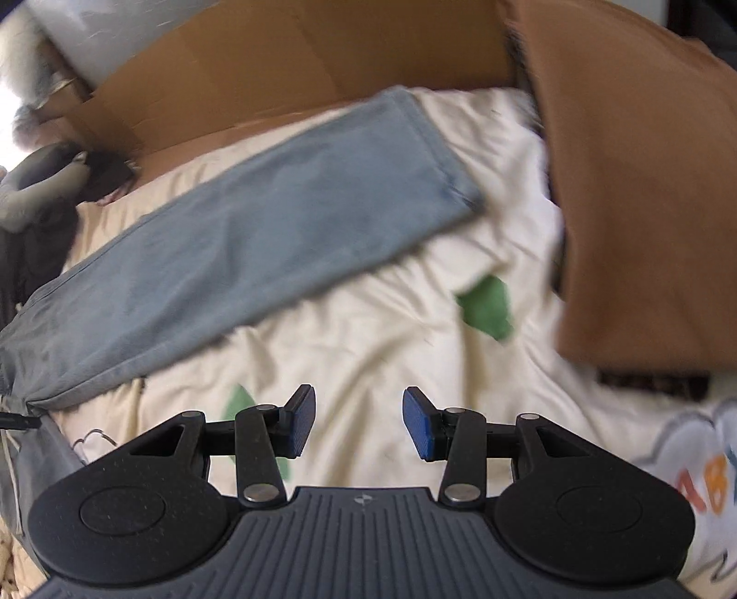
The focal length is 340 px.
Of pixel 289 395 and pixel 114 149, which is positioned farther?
pixel 114 149

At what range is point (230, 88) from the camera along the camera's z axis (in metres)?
0.417

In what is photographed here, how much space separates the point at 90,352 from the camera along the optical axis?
325 millimetres

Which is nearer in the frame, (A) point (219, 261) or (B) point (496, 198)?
(B) point (496, 198)

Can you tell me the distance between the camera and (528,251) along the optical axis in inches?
8.76

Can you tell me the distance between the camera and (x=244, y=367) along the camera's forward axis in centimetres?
25.6

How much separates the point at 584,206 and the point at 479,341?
4.23 inches

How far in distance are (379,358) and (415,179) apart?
6.07 inches

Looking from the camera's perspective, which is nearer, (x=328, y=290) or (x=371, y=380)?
(x=371, y=380)

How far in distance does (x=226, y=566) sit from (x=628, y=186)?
213 millimetres

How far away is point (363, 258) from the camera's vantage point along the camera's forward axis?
0.261 m

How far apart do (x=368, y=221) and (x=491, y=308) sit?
0.124 m

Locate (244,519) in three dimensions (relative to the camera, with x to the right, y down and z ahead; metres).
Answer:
(-0.020, 0.035, 0.048)

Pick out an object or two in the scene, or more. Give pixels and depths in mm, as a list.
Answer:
- brown cloth (645, 208): 129 mm
- cream quilt (369, 341): 234 mm
- brown cardboard wall (286, 60): 356 mm

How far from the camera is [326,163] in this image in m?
0.323

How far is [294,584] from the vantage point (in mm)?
36

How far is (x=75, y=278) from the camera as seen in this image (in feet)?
1.337

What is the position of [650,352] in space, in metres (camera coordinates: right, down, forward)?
(0.156, 0.021, 0.137)
